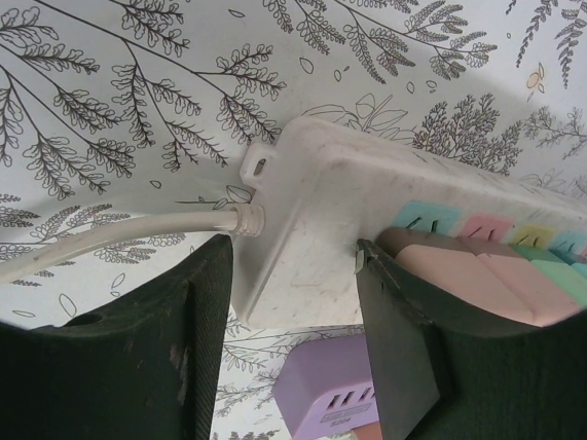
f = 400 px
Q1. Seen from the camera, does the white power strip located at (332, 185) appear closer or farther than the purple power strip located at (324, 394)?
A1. Closer.

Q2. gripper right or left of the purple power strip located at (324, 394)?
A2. Left.

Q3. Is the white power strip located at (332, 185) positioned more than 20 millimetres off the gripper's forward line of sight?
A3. Yes.

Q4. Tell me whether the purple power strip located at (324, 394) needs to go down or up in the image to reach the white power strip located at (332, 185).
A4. Up.

